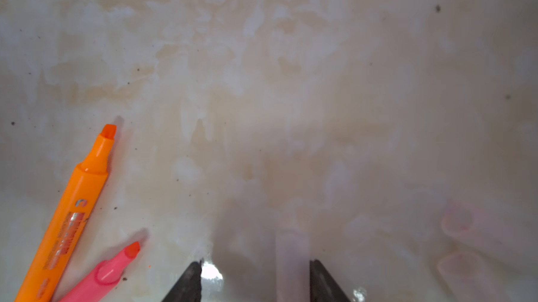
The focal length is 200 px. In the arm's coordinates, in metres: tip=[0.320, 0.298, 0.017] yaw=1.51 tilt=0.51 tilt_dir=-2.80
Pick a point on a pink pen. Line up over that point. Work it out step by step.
Pink pen: pixel (103, 278)
Spot straight below the gripper: (254, 263)
Offset right in the picture ≈ -0.081 m
Offset up in the picture ≈ -0.009 m
Picture right, in the arm's axes = (cos(yaw), sin(yaw)) = (cos(1.51), sin(1.51)) = (0.061, 0.998)
Picture up, in the arm's axes = (-sin(yaw), cos(yaw)) = (-0.998, 0.061)
Move = offset right × picture right + offset up × picture up = -0.081 × (0.061, 0.998) + (-0.009) × (-0.998, 0.061) = (0.004, -0.081) m
Goal = tip + move = (0.320, 0.298) + (0.004, -0.081) = (0.324, 0.217) m
Length of the move = √(0.004² + (-0.081)²) = 0.081 m
Lined up before the move (within 0.02 m)? 0.081 ≥ 0.02, so no
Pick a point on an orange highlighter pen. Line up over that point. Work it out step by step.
Orange highlighter pen: pixel (89, 177)
Spot straight below the gripper: (254, 263)
Offset right in the picture ≈ -0.089 m
Offset up in the picture ≈ 0.042 m
Picture right, in the arm's axes = (cos(yaw), sin(yaw)) = (cos(1.51), sin(1.51)) = (0.061, 0.998)
Picture up, in the arm's axes = (-sin(yaw), cos(yaw)) = (-0.998, 0.061)
Move = offset right × picture right + offset up × picture up = -0.089 × (0.061, 0.998) + 0.042 × (-0.998, 0.061) = (-0.047, -0.086) m
Goal = tip + move = (0.320, 0.298) + (-0.047, -0.086) = (0.273, 0.212) m
Length of the move = √((-0.047)² + (-0.086)²) = 0.098 m
Lined up before the move (within 0.02 m)? 0.098 ≥ 0.02, so no
